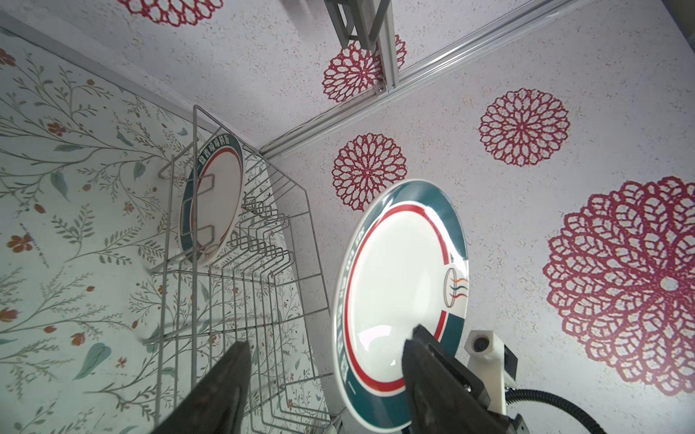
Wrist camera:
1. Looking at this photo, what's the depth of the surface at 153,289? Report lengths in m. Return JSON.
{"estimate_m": 0.327}
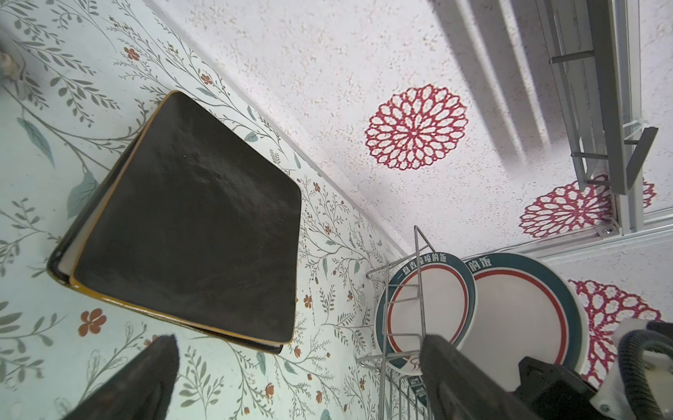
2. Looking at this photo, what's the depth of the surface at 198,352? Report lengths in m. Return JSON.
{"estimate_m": 0.219}
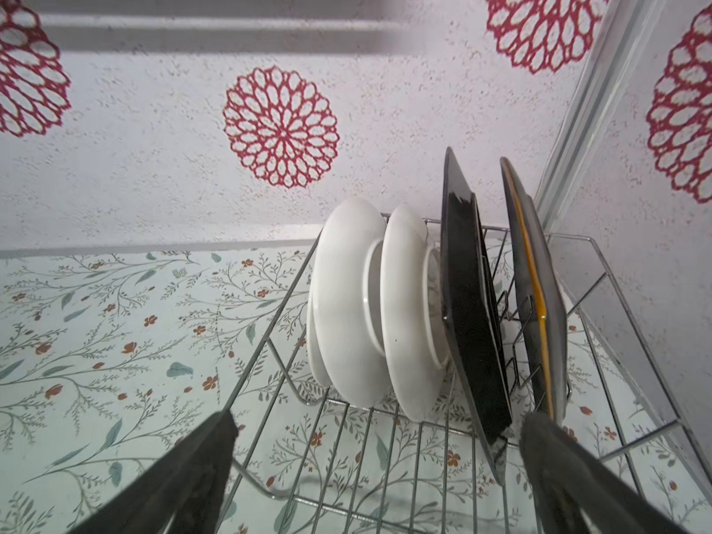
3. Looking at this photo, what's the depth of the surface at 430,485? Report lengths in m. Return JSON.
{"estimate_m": 0.279}
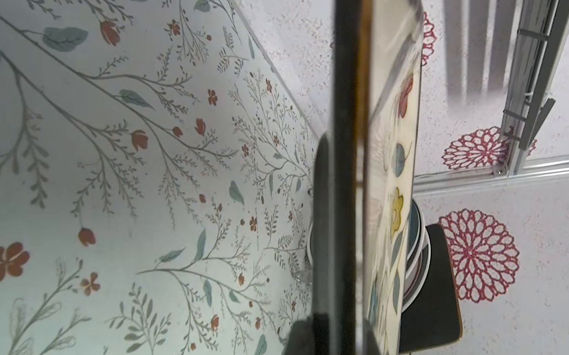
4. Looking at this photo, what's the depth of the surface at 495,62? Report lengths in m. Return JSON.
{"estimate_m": 0.510}
